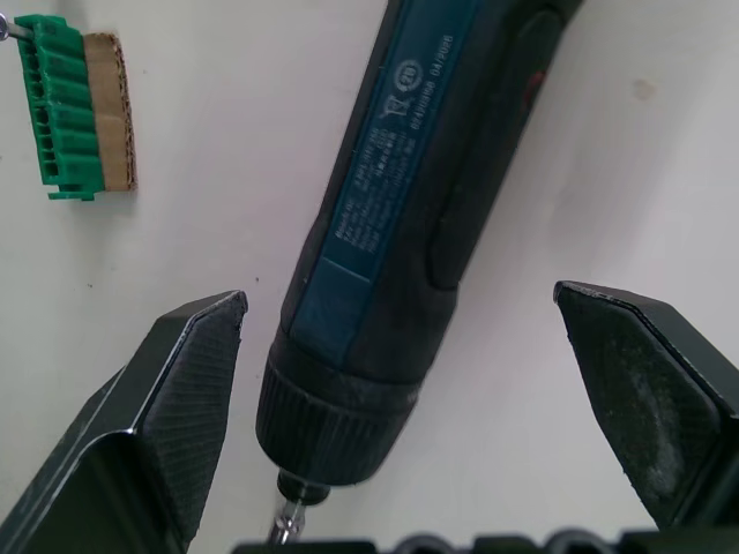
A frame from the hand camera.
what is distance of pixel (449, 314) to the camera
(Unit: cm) 10.5
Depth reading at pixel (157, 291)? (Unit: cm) 15.5
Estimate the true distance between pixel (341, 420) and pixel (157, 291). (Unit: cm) 9.0
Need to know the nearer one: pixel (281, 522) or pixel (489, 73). pixel (489, 73)
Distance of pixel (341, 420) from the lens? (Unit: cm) 10.1
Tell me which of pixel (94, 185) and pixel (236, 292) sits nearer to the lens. pixel (236, 292)
